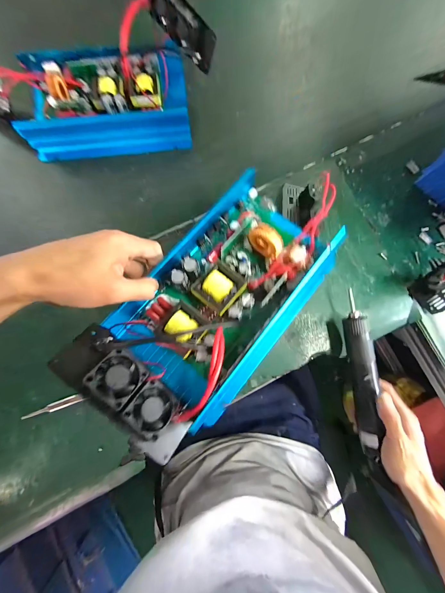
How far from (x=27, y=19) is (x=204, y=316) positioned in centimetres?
121.5

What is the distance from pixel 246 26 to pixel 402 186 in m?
1.115

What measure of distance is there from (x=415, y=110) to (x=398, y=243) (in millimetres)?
262

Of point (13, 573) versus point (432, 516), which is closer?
point (432, 516)

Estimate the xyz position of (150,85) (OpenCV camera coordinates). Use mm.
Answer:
(-115, -337, 365)

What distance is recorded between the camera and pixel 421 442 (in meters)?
0.288

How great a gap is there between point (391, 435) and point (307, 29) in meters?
1.422

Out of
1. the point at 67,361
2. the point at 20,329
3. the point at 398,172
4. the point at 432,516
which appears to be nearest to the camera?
the point at 67,361

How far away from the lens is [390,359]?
93.2cm

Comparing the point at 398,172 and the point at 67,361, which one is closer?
the point at 67,361

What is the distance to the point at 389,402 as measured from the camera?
0.970 ft

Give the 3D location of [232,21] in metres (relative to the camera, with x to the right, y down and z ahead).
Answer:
(0.042, -1.139, 0.949)

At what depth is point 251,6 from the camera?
0.913 m

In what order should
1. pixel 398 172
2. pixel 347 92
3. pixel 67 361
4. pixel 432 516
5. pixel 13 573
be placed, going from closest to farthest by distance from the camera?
pixel 67 361
pixel 432 516
pixel 398 172
pixel 13 573
pixel 347 92

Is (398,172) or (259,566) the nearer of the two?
(259,566)

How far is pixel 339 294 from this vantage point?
0.369 m

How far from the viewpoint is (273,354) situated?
0.357 metres

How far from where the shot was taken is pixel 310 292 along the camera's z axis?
0.982 ft

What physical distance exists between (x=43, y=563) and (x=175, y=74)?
1080 millimetres

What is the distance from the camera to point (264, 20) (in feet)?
3.091

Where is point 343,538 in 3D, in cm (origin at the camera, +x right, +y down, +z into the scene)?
(16.7, 33.5, 31.6)

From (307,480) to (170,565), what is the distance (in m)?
0.267

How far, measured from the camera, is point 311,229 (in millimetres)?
277
